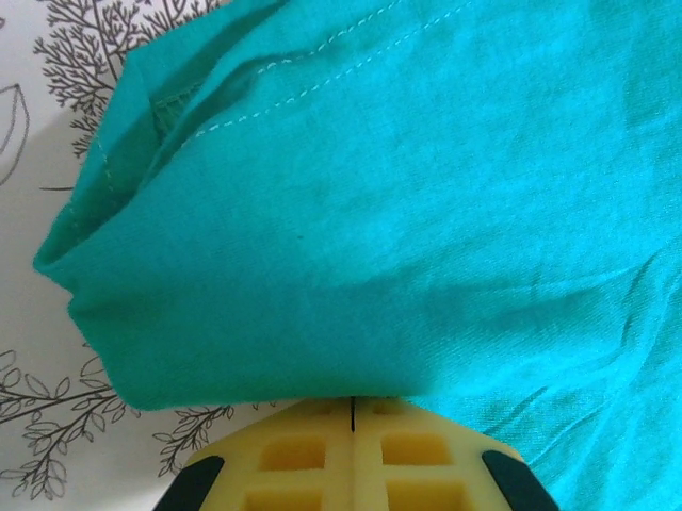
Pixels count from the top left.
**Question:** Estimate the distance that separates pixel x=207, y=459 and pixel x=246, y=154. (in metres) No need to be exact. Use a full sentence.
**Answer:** A string stretched from pixel x=207, y=459 to pixel x=246, y=154 would measure 0.05 metres.

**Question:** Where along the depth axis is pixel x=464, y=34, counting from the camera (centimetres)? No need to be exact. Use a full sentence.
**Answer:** The camera sees pixel x=464, y=34 at a depth of 9 centimetres.

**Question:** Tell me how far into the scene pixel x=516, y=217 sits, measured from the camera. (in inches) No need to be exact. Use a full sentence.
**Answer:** From the viewpoint of this photo, pixel x=516, y=217 is 4 inches away.

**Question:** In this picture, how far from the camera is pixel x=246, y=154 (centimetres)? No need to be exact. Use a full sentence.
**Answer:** Relative to the camera, pixel x=246, y=154 sits at a depth of 8 centimetres.

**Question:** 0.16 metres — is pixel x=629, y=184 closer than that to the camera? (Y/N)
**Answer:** Y

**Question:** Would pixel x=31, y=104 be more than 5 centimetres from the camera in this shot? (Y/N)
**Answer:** Y

